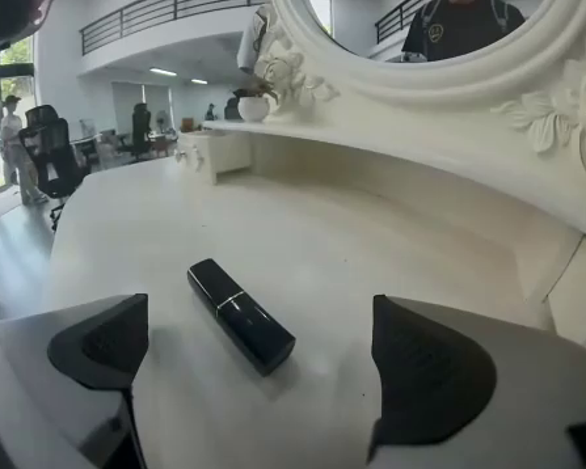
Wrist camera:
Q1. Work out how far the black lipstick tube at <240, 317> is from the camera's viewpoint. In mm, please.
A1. 97 millimeters

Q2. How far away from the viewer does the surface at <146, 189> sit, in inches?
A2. 10.2 inches

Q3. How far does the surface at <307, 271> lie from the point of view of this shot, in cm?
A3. 15.6 centimeters

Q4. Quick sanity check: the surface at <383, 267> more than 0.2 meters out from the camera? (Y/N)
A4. N

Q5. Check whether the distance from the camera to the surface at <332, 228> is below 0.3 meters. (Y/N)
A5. Y

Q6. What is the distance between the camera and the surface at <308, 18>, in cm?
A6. 22.6 centimeters

